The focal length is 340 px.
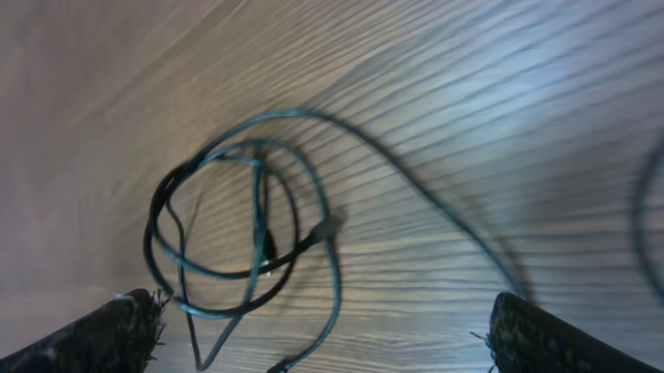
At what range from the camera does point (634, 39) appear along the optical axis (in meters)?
0.153

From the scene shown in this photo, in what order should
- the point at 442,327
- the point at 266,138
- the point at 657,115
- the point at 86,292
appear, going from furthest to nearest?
the point at 86,292
the point at 266,138
the point at 442,327
the point at 657,115

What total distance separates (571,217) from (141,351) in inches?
7.82

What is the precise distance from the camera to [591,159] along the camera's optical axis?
0.167m

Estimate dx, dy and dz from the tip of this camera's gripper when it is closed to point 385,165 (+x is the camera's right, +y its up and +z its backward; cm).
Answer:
(3.8, 4.8, -12.9)

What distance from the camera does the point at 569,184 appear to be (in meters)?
0.174

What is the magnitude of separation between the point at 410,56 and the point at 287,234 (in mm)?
162

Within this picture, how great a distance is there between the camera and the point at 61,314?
559 millimetres

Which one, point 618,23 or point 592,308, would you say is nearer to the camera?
point 618,23

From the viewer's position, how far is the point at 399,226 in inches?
8.87

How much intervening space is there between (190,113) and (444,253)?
25.3 centimetres

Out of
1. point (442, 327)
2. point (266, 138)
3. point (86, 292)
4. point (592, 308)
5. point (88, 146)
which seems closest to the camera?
point (592, 308)

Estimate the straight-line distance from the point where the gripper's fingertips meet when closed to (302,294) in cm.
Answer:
19.4

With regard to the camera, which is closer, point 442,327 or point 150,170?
point 442,327

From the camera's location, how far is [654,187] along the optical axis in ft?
0.515

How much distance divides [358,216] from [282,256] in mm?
83

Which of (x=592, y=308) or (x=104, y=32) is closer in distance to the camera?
(x=592, y=308)

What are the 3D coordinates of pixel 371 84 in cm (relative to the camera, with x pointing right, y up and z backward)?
(2.8, 6.6, -22.0)

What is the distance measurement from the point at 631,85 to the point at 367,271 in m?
0.180

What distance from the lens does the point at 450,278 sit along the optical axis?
0.213m

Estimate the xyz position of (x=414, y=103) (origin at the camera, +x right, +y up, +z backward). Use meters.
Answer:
(0.053, 0.050, -0.208)

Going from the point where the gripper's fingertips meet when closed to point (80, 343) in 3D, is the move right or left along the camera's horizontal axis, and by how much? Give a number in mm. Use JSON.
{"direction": "left", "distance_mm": 48}

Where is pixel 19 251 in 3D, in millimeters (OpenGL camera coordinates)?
(-572, -123, -616)

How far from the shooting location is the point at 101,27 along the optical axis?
1.213 feet

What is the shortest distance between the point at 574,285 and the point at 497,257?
3.9 centimetres

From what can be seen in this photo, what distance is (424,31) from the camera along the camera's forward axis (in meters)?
0.198

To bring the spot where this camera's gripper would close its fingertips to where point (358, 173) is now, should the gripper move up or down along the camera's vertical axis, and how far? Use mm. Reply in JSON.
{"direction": "up", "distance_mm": 43}
